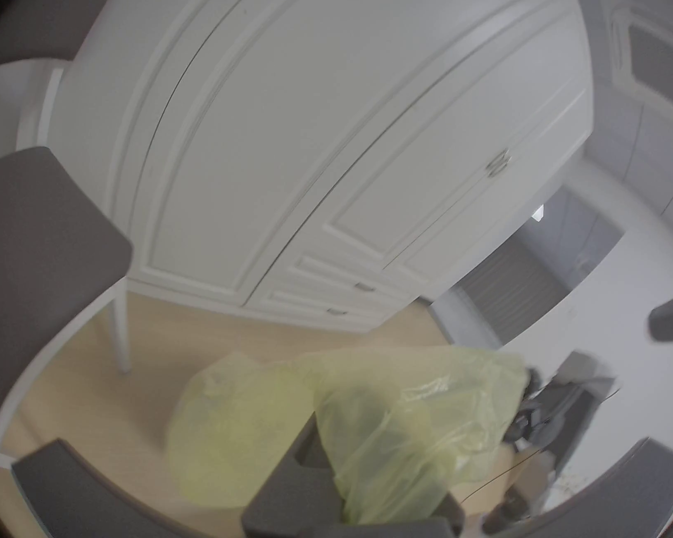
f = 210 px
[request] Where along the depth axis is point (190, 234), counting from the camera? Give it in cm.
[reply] around 48.2 centimetres
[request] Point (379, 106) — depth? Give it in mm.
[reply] around 391 millimetres
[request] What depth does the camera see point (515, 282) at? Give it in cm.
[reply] around 467.9 centimetres
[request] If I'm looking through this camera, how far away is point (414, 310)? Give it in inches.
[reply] around 84.7 inches
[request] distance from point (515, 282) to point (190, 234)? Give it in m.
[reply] around 6.726 metres
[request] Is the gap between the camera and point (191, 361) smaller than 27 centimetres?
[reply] nope
